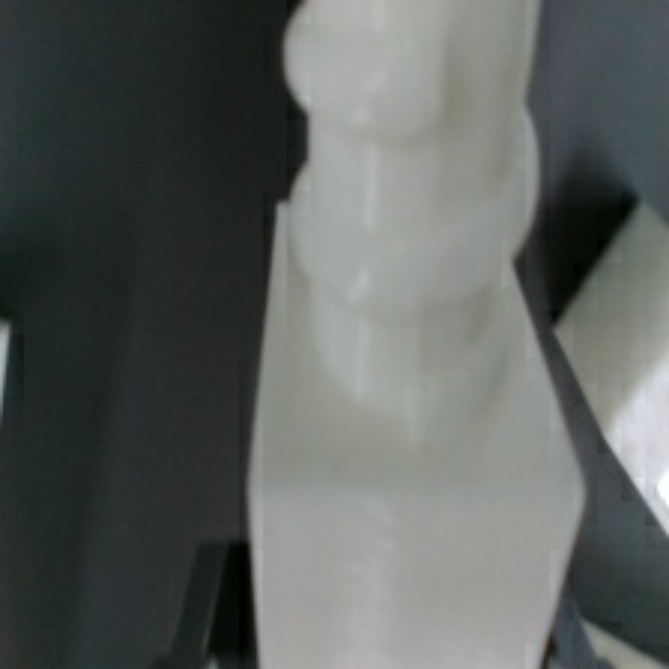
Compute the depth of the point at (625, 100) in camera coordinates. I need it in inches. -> 4.8 in
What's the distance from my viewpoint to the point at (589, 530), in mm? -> 160 mm
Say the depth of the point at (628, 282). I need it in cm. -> 12.2 cm
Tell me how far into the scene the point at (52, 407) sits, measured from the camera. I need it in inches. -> 5.6 in
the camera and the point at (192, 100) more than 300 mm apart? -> no
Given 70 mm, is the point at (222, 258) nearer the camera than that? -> no
